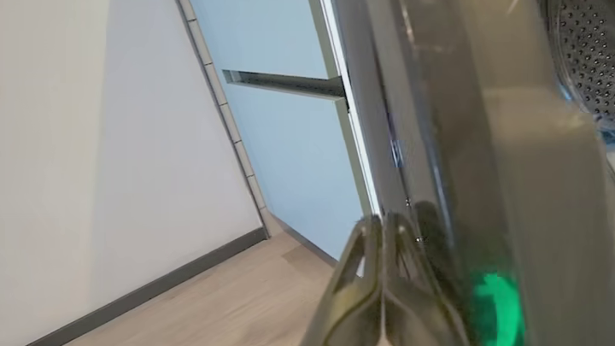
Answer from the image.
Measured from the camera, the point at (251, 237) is 134.1 cm away.
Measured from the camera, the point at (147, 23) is 108.6 cm away.
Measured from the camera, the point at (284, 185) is 102.7 cm away.
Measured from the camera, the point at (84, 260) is 116.3 cm away.
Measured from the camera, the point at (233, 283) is 117.8 cm away.
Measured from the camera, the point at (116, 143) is 112.7 cm away.
